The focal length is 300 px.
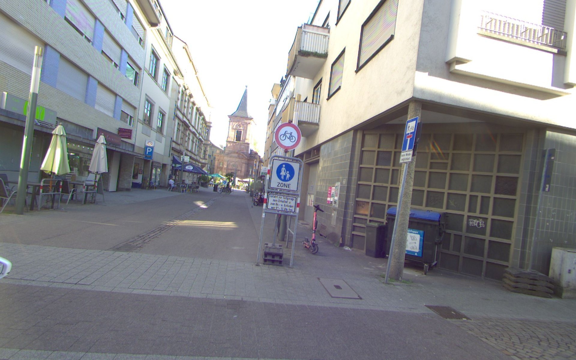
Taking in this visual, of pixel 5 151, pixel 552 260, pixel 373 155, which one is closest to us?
pixel 552 260

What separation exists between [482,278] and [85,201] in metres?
13.5

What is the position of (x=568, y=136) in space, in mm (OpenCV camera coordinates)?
(6331, -1114, 6719)

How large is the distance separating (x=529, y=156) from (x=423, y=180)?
231 cm

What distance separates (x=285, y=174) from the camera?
6054 mm

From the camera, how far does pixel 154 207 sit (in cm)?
1432

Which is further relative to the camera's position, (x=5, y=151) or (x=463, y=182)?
(x=5, y=151)

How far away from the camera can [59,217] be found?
8.49m

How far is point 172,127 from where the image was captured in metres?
31.5

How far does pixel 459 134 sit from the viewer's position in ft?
25.2

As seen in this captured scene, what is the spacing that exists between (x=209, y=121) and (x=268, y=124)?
699 inches

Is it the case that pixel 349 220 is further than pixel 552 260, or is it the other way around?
pixel 349 220

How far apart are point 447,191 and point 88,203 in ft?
43.7

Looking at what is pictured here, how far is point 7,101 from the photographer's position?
9019 mm

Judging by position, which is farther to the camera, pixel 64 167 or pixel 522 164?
pixel 64 167

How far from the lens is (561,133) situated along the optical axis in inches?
263

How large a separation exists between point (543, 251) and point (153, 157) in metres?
25.1

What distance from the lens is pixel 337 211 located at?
9997 mm

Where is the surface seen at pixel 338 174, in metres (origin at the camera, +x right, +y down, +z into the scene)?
(1.71, -0.44, 10.24)

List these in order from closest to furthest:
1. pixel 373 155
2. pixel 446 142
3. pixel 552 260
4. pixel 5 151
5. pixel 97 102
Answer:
pixel 552 260, pixel 446 142, pixel 373 155, pixel 5 151, pixel 97 102

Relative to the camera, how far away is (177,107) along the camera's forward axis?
3393 cm

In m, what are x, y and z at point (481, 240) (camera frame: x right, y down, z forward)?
(4.73, 1.25, 7.27)

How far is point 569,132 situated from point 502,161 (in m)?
1.41
